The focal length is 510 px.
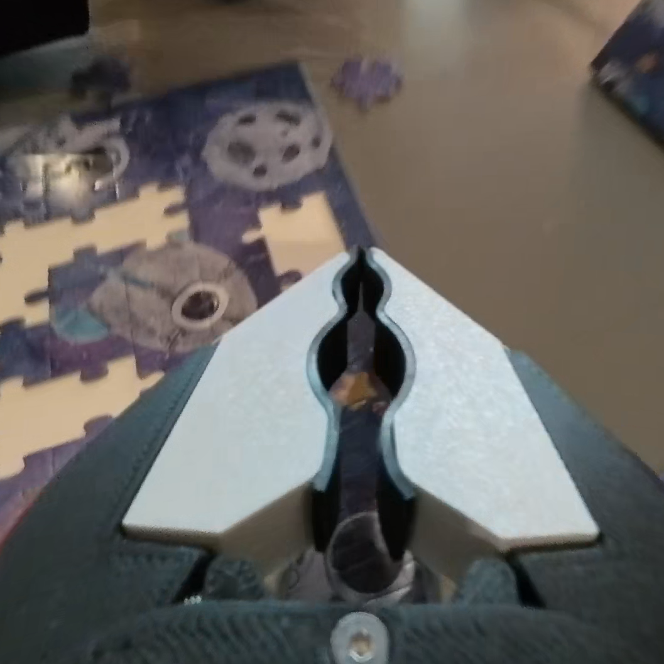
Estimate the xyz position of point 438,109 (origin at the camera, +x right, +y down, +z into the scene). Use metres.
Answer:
(0.056, -0.117, 0.251)

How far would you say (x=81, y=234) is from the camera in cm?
23.4

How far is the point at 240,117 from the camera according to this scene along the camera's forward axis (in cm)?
25.9

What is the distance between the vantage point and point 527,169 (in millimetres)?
228

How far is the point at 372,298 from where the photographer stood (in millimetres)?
125

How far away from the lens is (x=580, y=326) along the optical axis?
19.2cm

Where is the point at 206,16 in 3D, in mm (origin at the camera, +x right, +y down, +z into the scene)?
(-75, -195, 301)

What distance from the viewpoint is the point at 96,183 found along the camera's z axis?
0.810 ft

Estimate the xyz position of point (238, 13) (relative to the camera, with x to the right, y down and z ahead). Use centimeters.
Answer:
(-5.5, -19.7, 29.9)

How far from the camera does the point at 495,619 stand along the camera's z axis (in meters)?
0.053

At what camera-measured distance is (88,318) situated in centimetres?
21.4

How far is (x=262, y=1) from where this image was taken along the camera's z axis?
30.3 cm
